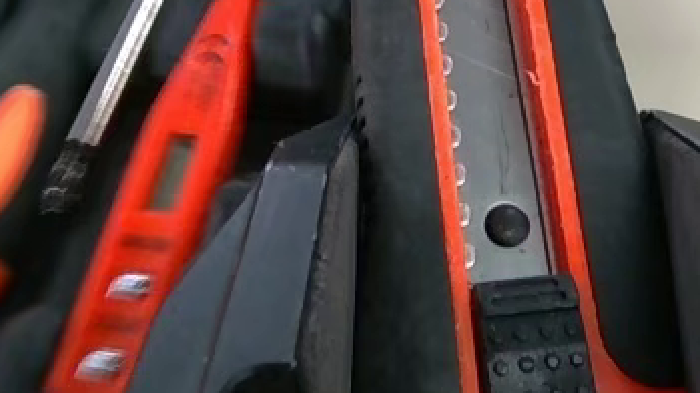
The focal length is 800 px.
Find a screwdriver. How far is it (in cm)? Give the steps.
Location: (191, 133)
Endpoints: (127, 167), (211, 199)
Size in pixels = √((211 - 127)² + (199 - 167)²) = 90 px
Actual size ≈ 1.8 cm
Distance = focal length × actual size / size in pixels = 800 × 1.8 / 90 = 16.0 cm
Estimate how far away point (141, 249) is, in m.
0.14
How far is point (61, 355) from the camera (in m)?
0.13
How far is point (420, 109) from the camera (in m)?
0.09
